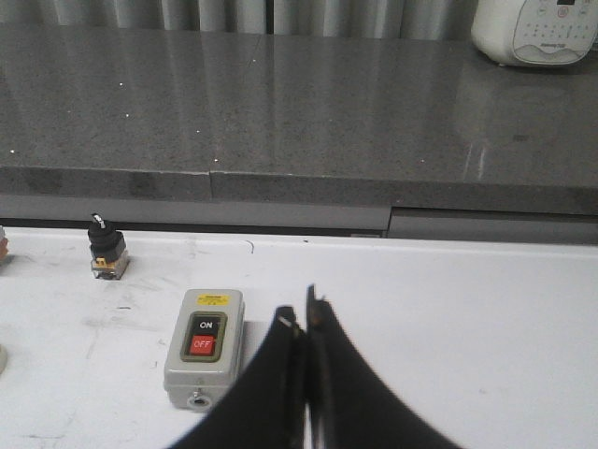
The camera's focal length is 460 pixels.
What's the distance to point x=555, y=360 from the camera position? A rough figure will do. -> Point x=555, y=360 has a depth from the camera of 45 centimetres.
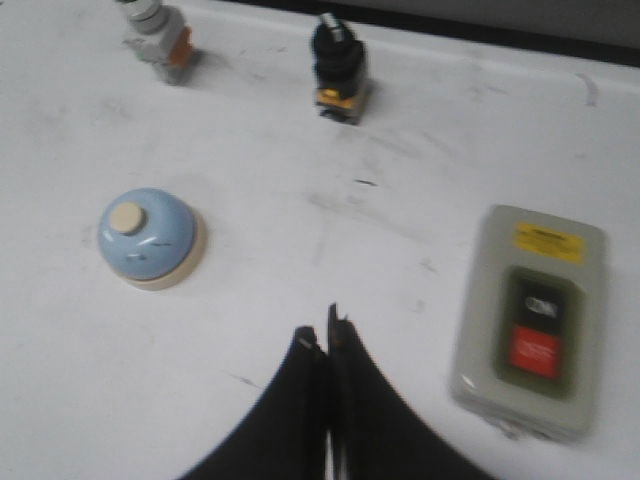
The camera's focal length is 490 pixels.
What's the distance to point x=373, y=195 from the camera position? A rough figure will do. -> Point x=373, y=195 has a depth from the camera of 32 centimetres.
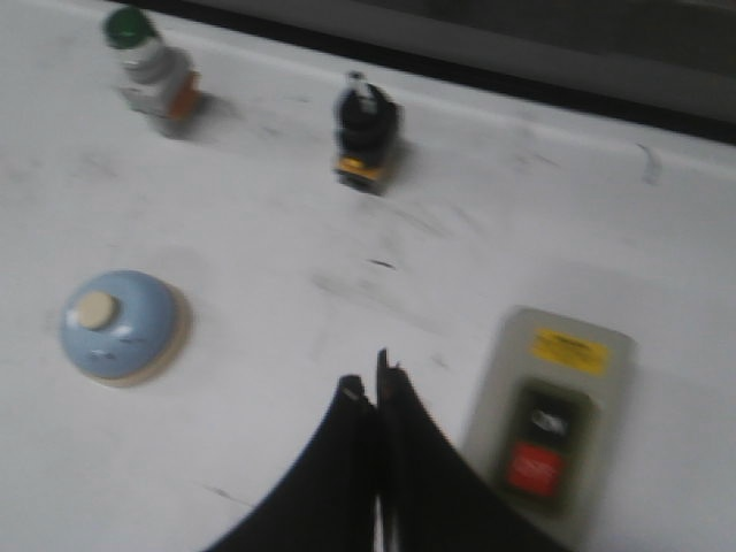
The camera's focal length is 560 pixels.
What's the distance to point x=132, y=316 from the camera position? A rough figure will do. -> Point x=132, y=316 has a depth from the camera of 29 centimetres.
